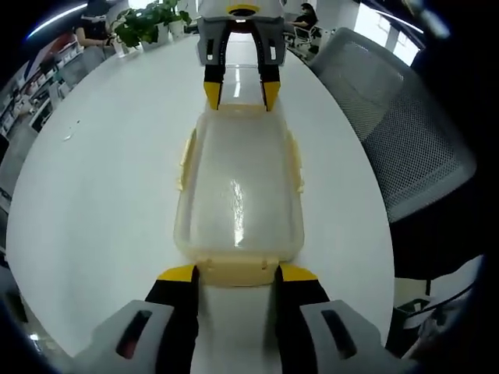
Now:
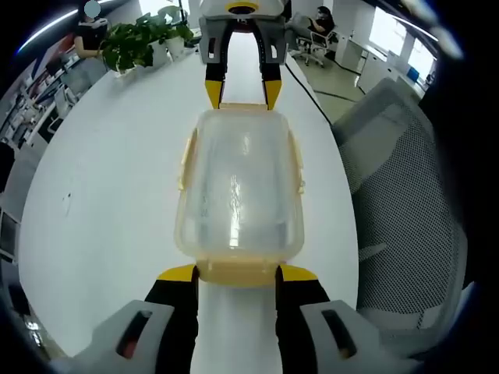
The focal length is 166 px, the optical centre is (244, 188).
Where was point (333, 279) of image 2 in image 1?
[332, 131]
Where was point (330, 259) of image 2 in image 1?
[324, 117]
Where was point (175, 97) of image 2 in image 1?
[183, 53]
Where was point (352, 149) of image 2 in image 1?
[325, 75]
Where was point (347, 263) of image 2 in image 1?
[340, 124]
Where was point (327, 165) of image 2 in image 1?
[306, 77]
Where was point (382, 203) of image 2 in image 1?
[356, 95]
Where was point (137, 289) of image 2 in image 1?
[137, 149]
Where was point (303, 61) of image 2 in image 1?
hidden
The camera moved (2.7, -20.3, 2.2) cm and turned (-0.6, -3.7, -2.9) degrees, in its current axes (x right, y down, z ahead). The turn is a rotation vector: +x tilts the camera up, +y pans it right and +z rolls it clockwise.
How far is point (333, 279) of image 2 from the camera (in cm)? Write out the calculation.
In image 1: (332, 131)
Lens distortion: too large to triangulate
Depth ≈ 17.6 cm
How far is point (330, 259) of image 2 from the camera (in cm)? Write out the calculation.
In image 1: (324, 117)
Lens distortion: too large to triangulate
Depth ≈ 18.9 cm
